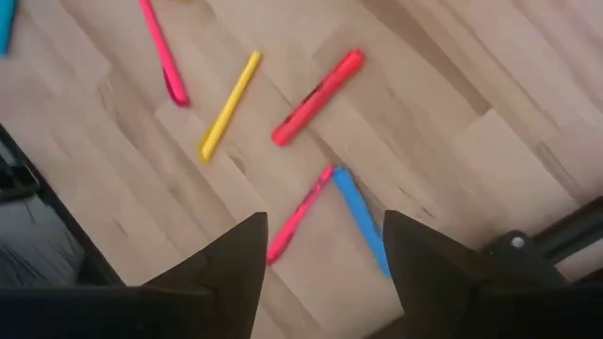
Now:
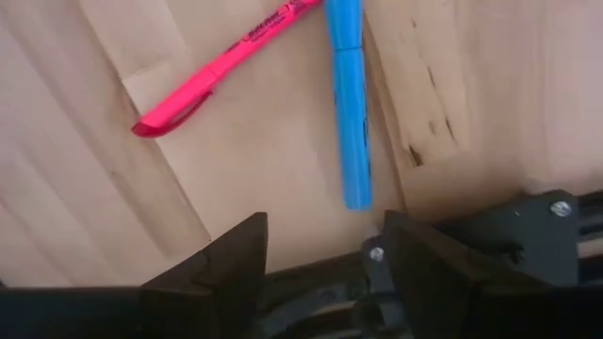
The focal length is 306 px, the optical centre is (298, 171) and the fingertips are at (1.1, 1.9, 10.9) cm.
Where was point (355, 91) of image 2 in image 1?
[361, 212]
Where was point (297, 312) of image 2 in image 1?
out of view
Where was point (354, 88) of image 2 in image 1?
[360, 210]
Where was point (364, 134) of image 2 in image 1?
[375, 231]
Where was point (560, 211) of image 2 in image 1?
[517, 243]
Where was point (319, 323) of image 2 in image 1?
out of view
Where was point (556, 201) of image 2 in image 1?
[513, 238]
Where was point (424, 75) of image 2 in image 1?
[398, 191]
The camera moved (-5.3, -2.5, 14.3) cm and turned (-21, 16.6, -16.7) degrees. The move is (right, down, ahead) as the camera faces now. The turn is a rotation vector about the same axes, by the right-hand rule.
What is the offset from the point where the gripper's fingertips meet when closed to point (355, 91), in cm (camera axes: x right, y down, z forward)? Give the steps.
In image 1: (361, 212)
Lens distortion: small
With the camera's turn undone = (361, 212) rotated by (21, -16.6, 16.7) degrees = (274, 103)
Disparity in x = 274 - 355 = -81 px
Pixels from centre = 274 - 298 = -24 px
Depth = (focal length * move right - pixels from centre * move ahead) / disparity = (306 * (-5.3) - (-24) * 14.3) / (-81) = (-1621.8 - (-343.2)) / (-81) = -1278.6 / (-81) = 15.8 cm
Right of the camera = (x - centre x) * depth / focal length = (355 - 298) * 15.8 / 306 = 2.9 cm
Down from the camera = (y - centre y) * depth / focal length = (91 - 171) * 15.8 / 306 = -4.1 cm
From the fingertips = (right, down, depth) - fingertips = (2.9, -4.1, 15.8) - (1.1, 1.9, 10.9) = (1.8, -6.0, 4.9) cm
Between the fingers? no
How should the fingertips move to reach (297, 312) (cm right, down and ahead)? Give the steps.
In image 1: out of view, so can't triangulate
Depth by eye ≈ 21.5 cm
Right of the camera = (x - centre x) * depth / focal length = (297 - 298) * 21.5 / 306 = -0.1 cm
Down from the camera = (y - centre y) * depth / focal length = (312 - 171) * 21.5 / 306 = 9.9 cm
From the fingertips = (right, down, depth) - fingertips = (-0.1, 9.9, 21.5) - (1.1, 1.9, 10.9) = (-1.2, 8.0, 10.6) cm
Between the fingers? no
